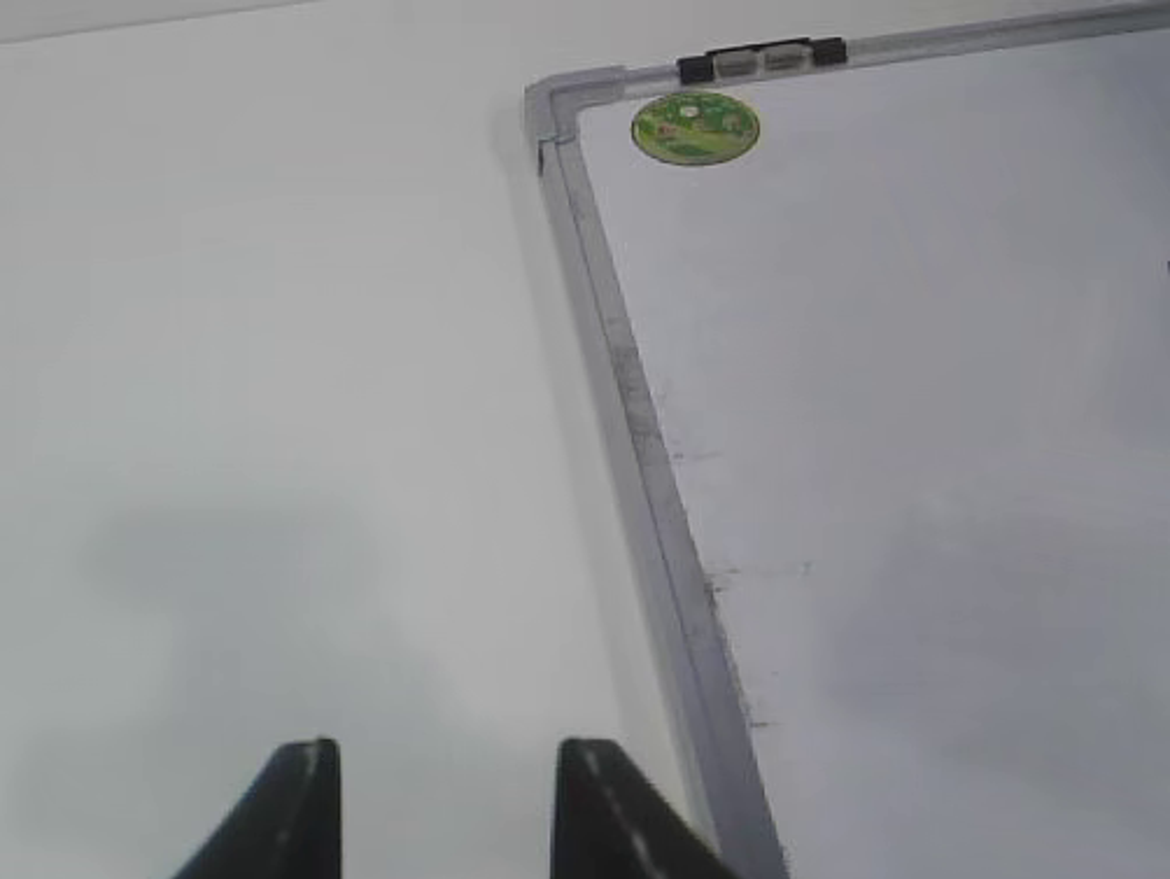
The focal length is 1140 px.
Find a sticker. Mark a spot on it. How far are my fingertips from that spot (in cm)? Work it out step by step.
Where the fingertips would meet: pixel (449, 860), depth ≈ 12.0 cm
Sticker: pixel (698, 129), depth ≈ 53.9 cm
Forward = object depth - fingertip depth = 53.9 - 12.0 = 41.9 cm
Right of the fingertips ≈ 12.6 cm
Down from the fingertips ≈ -21.9 cm
Total distance = √(forward² + right² + down²) = √(41.9² + 12.6² + (-21.9)²) = 48.9 cm
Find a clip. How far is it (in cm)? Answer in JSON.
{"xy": [763, 57], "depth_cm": 56.6}
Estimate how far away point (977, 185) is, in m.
0.499
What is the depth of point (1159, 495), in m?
0.394
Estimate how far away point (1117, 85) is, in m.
0.534
